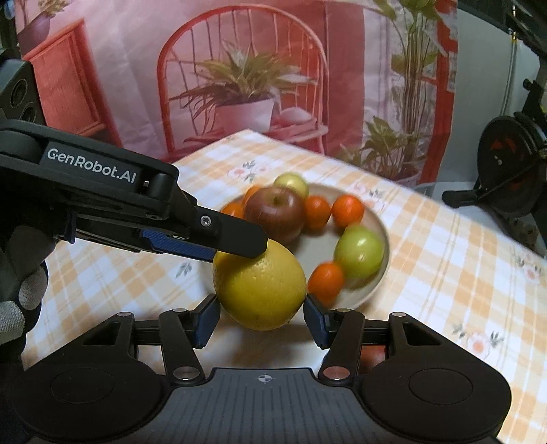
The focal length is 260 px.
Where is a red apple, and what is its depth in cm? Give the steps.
Position in the image: (276, 208)
Opposite edges: (254, 193), (301, 230)
Apparent size = √((301 - 254)² + (230 - 193)²) = 60 px
Actual size ≈ 5.9 cm
Depth = focal length × actual size / apparent size = 260 × 5.9 / 60 = 25.6 cm
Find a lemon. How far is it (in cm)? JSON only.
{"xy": [261, 292], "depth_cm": 12.3}
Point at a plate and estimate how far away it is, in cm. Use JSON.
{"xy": [312, 250], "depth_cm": 26.7}
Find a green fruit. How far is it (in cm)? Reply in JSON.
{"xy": [359, 248], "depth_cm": 21.1}
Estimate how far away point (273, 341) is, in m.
0.205
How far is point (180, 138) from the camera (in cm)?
58.1
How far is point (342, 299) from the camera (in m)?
0.217
